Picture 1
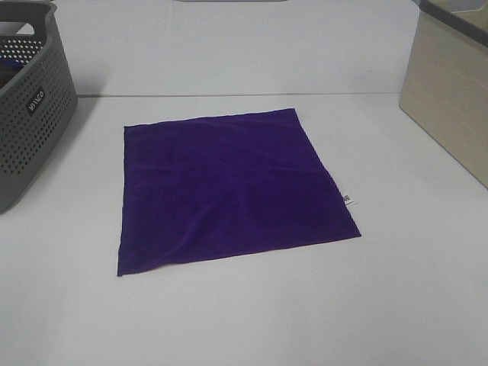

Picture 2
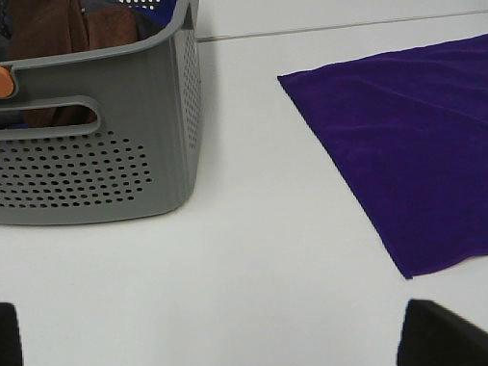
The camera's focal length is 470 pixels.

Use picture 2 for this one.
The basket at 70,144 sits 39.2 centimeters from the camera.
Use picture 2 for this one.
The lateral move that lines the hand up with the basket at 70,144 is 11.2 centimeters to the left.
